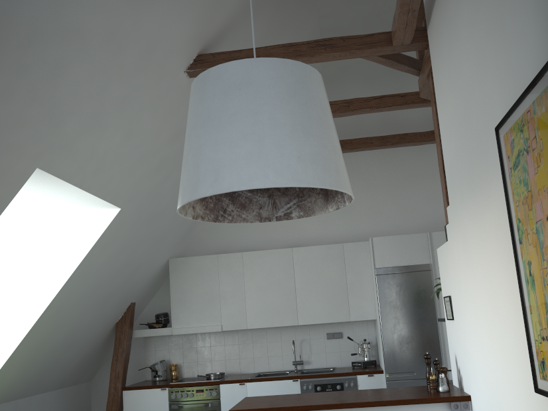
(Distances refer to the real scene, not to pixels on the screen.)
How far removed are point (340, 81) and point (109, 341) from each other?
4.39 meters

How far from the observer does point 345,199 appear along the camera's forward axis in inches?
95.0

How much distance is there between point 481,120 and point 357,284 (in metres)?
3.93

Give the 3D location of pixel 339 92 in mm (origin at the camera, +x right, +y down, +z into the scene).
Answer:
(853, -1475, 7716)

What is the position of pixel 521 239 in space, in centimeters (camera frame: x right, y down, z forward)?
(105, 14, 248)

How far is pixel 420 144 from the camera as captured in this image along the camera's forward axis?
7117mm

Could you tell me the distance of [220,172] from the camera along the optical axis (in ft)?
6.72

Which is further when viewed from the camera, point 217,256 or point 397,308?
point 217,256

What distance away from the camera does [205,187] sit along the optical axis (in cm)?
206

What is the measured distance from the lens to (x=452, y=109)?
3.76 meters

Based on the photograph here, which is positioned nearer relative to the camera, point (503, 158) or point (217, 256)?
point (503, 158)

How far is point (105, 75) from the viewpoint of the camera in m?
3.80

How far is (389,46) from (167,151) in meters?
2.11

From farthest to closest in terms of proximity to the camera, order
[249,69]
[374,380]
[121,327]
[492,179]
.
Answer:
[121,327] > [374,380] > [492,179] > [249,69]

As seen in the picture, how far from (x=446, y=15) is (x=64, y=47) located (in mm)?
2292

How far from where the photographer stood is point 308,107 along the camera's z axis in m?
2.16

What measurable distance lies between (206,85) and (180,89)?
265cm

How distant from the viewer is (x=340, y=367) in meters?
7.04

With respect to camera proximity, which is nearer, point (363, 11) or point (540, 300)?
point (540, 300)

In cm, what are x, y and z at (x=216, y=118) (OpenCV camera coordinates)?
(-21, -31, 213)

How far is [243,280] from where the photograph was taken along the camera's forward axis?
693cm

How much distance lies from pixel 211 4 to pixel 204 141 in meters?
2.59

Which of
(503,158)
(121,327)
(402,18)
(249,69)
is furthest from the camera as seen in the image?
(121,327)
